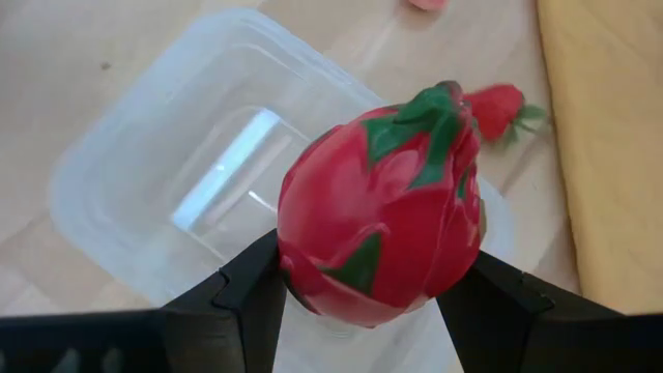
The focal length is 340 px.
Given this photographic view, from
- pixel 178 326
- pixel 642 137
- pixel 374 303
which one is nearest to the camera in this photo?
pixel 178 326

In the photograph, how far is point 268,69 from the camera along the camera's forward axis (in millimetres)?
199

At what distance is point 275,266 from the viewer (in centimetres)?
8.2

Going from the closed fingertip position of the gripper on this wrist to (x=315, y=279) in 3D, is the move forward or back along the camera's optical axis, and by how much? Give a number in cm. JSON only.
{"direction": "back", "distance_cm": 4.1}

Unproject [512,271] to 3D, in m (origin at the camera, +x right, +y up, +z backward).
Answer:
(0.040, -0.019, -0.075)

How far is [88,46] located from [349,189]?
0.204 meters

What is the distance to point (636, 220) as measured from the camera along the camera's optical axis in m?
0.214

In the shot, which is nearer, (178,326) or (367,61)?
(178,326)

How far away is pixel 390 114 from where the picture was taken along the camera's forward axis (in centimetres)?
6.5

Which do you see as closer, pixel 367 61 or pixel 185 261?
pixel 185 261

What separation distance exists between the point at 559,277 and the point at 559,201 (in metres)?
0.048

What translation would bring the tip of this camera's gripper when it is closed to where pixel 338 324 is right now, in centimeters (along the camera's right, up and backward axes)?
(-0.8, -5.5, -7.3)

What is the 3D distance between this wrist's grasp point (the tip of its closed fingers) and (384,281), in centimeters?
4.7

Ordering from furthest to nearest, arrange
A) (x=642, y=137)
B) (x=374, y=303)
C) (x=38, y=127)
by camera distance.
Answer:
(x=642, y=137) → (x=38, y=127) → (x=374, y=303)

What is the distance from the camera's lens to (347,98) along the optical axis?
0.204m

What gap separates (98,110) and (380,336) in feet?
0.654

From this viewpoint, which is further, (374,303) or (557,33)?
(557,33)

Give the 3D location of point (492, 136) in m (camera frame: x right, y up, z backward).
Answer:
(0.094, 0.031, -0.198)

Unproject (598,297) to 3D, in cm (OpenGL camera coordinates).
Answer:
(15.3, -6.3, -19.2)

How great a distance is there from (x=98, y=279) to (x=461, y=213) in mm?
185

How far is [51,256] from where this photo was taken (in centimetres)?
16.9

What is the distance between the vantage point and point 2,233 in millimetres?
167

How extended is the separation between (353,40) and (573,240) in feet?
0.616

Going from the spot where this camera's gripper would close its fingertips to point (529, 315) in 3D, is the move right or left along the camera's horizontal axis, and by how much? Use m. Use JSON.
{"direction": "right", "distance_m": 0.025}

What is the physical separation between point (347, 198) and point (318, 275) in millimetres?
17

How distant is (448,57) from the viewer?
0.218 meters

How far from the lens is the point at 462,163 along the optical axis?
0.204 ft
